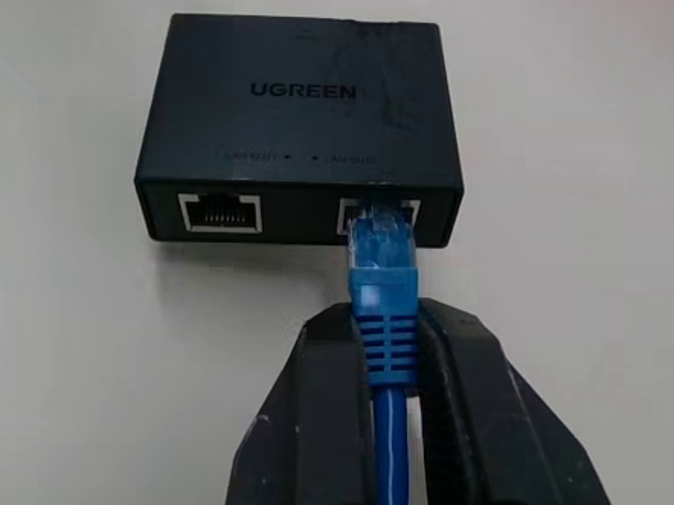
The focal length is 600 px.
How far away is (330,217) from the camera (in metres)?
0.108

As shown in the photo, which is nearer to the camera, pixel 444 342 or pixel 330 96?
pixel 444 342

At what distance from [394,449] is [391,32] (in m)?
0.082

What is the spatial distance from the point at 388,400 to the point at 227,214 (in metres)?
0.043

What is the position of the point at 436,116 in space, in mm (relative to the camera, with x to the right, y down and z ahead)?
(18, -25, 113)

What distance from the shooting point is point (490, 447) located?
6.2cm

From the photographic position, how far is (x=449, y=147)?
0.109 metres

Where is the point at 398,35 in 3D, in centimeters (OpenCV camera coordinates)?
(1.2, -4.4, 12.3)

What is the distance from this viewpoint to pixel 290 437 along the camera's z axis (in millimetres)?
65

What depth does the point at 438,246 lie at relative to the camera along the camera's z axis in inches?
4.51

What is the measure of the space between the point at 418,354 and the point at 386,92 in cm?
5.2

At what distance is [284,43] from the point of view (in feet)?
0.388

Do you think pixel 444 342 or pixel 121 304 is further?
pixel 121 304

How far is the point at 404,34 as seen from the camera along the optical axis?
12.3 cm

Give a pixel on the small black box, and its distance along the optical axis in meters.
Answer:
(301, 130), 0.107 meters

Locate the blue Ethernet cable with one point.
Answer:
[385,312]

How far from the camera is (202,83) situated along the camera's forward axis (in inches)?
4.38
